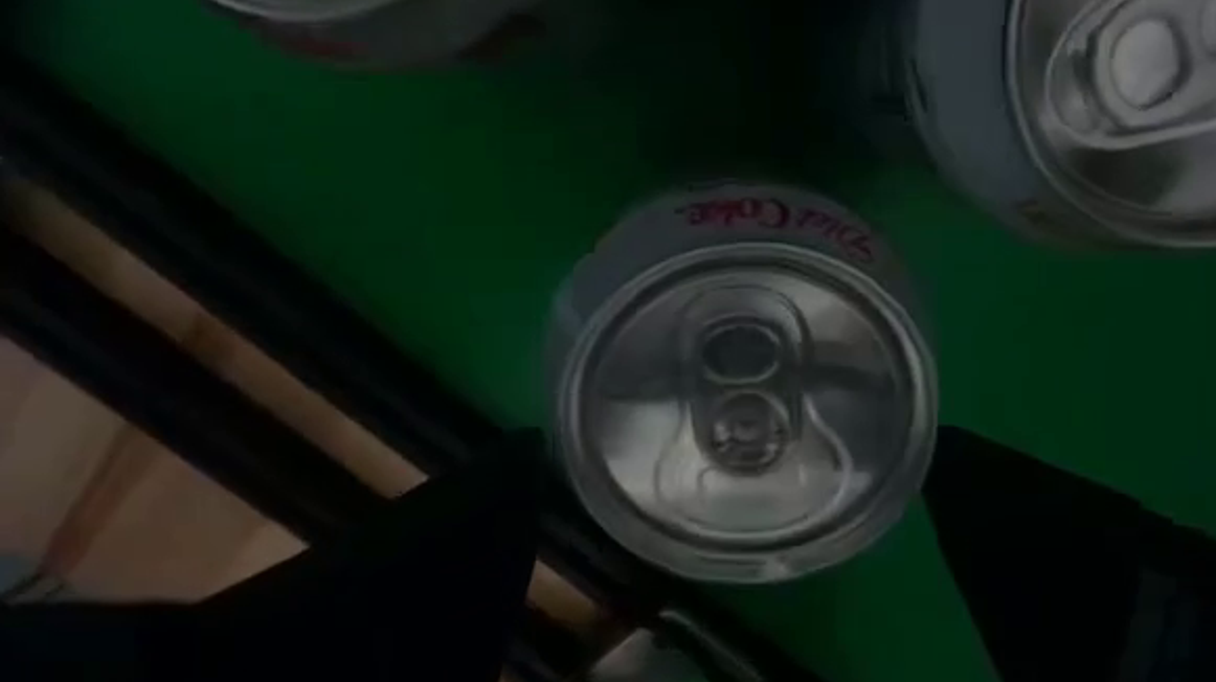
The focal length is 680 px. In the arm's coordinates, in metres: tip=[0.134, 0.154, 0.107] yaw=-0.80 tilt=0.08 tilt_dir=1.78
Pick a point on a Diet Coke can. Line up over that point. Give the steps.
Diet Coke can: at (744, 388)
Spot straight below the gripper: (737, 460)
Error right in the picture ~ 0.001 m
Error up in the picture ~ 0.016 m
Picture right, in the arm's axes = (cos(yaw), sin(yaw)) = (cos(-0.80), sin(-0.80)) = (0.697, -0.717)
Picture up, in the arm's axes = (-sin(yaw), cos(yaw)) = (0.717, 0.697)
Move = error right * picture right + error up * picture up = 0.001 * (0.697, -0.717) + 0.016 * (0.717, 0.697) = (0.012, 0.010) m
Target = tip + move = (0.134, 0.154) + (0.012, 0.010) = (0.146, 0.164) m
Distance to move = sqrt(0.012**2 + 0.010**2) = 0.016 m
Lined up before moving (within 0.02 m)? 0.016 < 0.02, so yes
